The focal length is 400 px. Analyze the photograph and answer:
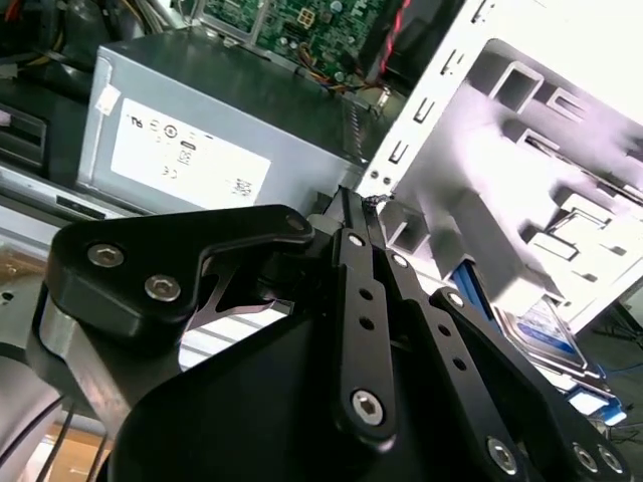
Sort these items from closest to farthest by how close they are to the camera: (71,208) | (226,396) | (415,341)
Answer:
1. (226,396)
2. (415,341)
3. (71,208)

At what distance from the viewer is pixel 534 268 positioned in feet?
1.37

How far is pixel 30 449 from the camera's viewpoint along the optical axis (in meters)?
0.40

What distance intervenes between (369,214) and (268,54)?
0.22 m

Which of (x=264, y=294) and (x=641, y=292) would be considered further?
(x=641, y=292)

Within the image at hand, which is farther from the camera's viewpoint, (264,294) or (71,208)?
(71,208)

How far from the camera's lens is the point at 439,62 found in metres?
0.17

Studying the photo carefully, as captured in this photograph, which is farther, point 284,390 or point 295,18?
point 295,18

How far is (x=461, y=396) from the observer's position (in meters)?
0.07

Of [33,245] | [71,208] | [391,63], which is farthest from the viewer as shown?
[33,245]

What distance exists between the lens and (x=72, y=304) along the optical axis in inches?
2.79

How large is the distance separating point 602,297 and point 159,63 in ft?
1.64

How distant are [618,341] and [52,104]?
190.8 cm

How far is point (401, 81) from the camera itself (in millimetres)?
186

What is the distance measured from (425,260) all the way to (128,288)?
0.38 metres

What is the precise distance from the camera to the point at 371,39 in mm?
245

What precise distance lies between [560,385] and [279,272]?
28.6 centimetres

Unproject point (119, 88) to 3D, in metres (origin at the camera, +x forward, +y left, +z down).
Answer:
(0.192, 0.098, -0.073)

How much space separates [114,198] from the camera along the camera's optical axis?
22.3cm

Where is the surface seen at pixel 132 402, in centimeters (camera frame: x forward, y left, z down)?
(6.4, 3.0, 2.6)

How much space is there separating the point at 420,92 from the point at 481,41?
3.1cm

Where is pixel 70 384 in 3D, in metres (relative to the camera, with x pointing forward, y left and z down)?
(0.081, 0.052, 0.030)

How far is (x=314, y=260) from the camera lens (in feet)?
0.37
